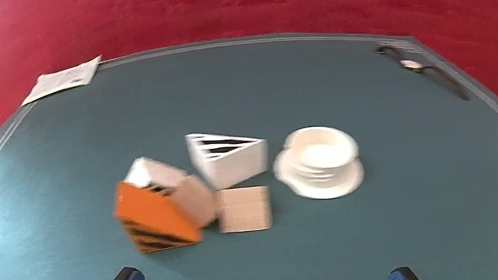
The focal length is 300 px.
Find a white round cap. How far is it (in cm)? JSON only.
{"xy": [320, 161], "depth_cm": 20.6}
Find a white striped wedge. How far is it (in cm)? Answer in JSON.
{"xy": [231, 154], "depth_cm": 20.1}
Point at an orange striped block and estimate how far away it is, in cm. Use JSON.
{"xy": [154, 216], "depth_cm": 16.8}
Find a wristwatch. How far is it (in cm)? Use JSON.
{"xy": [420, 68], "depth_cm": 38.0}
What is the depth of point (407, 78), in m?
0.368
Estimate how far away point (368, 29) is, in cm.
52.3
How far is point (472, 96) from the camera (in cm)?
34.1
